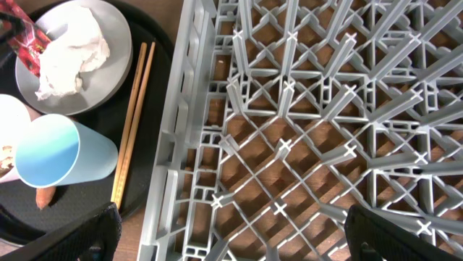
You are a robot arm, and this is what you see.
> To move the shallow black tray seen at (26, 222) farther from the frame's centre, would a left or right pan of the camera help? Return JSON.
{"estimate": "right"}
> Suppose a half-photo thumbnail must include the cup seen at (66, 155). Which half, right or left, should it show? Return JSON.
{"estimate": "left"}
